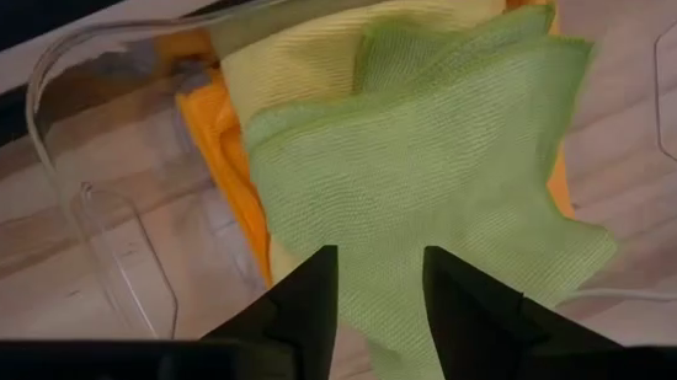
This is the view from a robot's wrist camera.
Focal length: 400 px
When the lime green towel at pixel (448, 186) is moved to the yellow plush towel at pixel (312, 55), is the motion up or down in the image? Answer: Up
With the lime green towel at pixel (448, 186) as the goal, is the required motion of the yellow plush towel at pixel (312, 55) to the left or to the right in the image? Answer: Right
